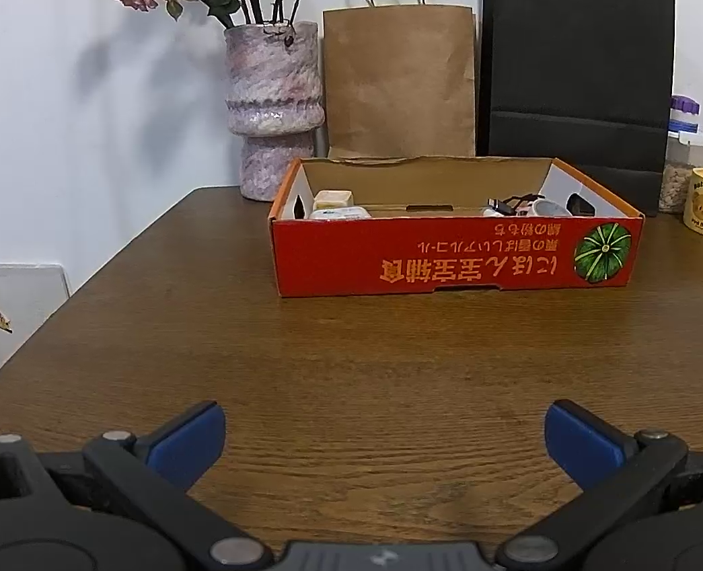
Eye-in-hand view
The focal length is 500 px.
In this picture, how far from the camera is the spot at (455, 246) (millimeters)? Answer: about 403 millimeters
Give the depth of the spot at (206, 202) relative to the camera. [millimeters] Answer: about 683 millimeters
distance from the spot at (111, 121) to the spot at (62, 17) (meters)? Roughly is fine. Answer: about 0.22 meters
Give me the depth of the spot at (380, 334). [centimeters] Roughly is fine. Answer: about 37 centimeters
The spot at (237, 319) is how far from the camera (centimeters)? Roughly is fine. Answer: about 40 centimeters
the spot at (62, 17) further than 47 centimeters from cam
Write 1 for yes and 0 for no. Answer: 1
